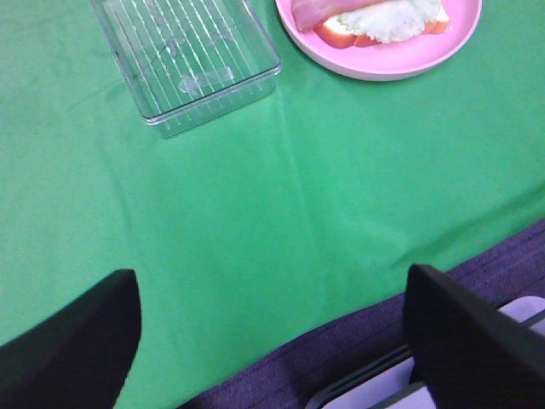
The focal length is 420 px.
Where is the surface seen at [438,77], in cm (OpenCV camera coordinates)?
(17.2, -11.1, 43.4)

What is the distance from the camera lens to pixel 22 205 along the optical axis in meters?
0.376

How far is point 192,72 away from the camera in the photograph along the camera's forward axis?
425 millimetres

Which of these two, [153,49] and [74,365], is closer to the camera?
[74,365]

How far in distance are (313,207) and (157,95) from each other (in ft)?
0.619

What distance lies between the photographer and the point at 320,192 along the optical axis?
38.9cm

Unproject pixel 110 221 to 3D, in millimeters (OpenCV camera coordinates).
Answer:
(-142, 31, 374)

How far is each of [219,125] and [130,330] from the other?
0.312 m

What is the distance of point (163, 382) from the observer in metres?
0.332

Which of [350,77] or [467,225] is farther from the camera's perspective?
[350,77]

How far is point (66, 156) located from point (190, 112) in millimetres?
123

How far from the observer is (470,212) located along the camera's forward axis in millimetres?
389

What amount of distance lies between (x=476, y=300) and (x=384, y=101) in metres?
0.352

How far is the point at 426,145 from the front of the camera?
1.344 ft

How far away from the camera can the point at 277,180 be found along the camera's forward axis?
1.286ft

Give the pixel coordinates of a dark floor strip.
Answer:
[358,359]

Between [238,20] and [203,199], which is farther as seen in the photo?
[238,20]

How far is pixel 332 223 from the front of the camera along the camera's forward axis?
38.0 centimetres

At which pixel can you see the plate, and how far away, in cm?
(383, 65), 42.8 cm
